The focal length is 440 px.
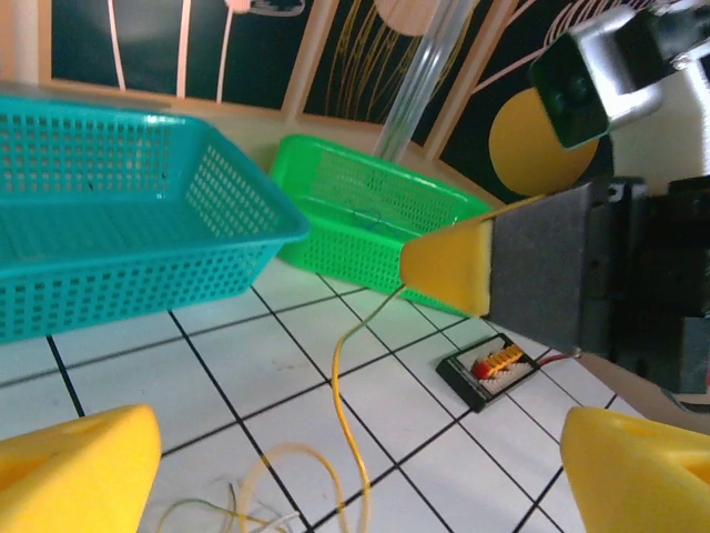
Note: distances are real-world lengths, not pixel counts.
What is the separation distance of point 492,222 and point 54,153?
1.602 feet

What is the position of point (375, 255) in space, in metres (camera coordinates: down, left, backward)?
(-0.016, -0.027, -0.525)

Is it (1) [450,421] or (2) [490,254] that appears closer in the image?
(2) [490,254]

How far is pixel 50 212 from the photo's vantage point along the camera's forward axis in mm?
464

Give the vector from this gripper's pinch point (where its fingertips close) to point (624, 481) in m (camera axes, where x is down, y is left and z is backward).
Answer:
(0.003, -0.045, 0.019)

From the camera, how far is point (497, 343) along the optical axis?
563 mm

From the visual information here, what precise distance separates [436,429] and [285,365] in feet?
0.530

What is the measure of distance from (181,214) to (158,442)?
1.622 ft

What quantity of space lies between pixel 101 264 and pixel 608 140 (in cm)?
67.0

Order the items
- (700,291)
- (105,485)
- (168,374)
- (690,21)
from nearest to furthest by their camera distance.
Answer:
1. (105,485)
2. (700,291)
3. (690,21)
4. (168,374)

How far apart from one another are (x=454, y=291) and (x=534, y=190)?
63.9 centimetres

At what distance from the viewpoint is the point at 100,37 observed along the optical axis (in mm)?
473

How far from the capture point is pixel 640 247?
15.0 centimetres

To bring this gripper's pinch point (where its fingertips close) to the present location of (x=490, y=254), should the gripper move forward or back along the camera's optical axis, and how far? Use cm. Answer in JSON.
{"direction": "forward", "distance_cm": 5.6}

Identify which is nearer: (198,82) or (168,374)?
(168,374)

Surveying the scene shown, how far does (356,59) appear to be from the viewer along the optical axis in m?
0.716

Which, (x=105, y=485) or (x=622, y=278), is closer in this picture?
(x=105, y=485)

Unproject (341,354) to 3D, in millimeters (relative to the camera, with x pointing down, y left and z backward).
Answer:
(91, 12, -465)

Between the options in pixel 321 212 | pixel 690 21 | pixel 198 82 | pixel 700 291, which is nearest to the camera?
pixel 700 291

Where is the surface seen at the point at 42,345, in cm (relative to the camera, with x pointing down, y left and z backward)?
(6.1, 24.5, -34.4)

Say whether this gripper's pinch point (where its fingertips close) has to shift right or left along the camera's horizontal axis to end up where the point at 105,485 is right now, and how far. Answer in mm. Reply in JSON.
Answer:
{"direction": "left", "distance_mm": 45}

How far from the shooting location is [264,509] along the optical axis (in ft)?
1.017

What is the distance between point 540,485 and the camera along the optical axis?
42.5 cm

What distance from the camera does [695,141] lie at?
0.505 ft

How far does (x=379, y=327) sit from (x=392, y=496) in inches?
8.23

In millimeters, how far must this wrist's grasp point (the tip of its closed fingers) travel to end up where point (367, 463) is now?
307

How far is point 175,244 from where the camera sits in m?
0.335
